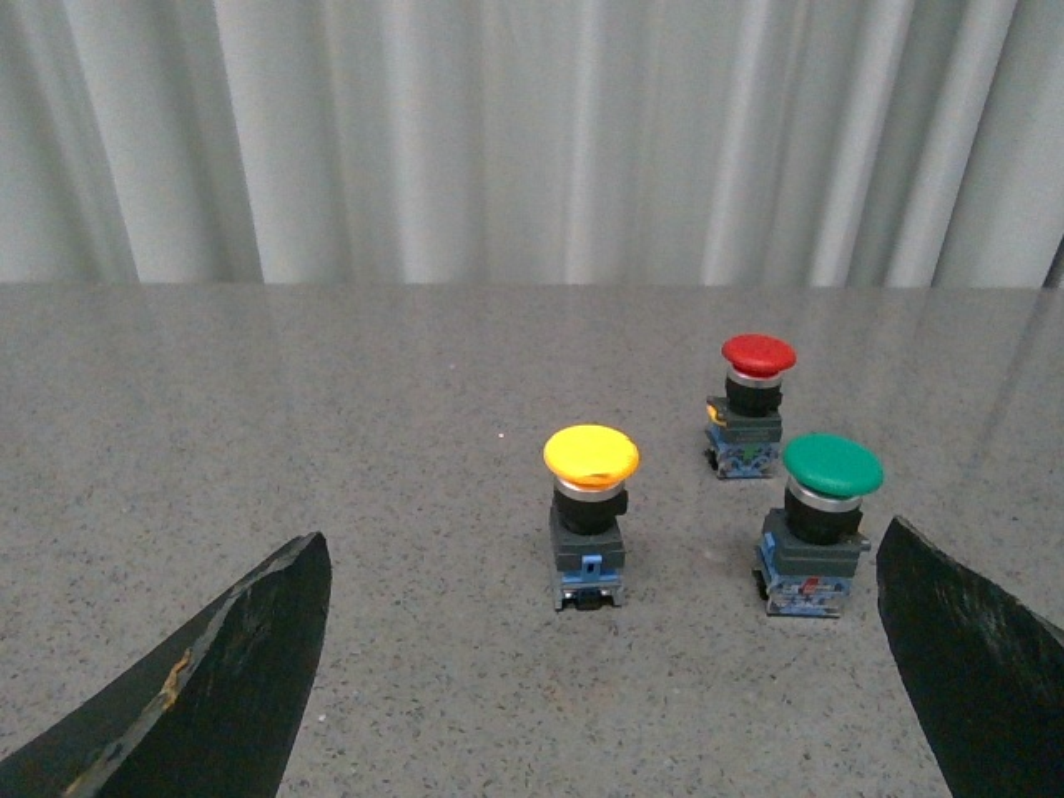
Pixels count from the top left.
Question: At what distance from the camera does the yellow cap appear? (Unit: cm)
Answer: 26.9

Question: Can I get the width of the yellow cap? (Unit: cm)
Answer: 3.8

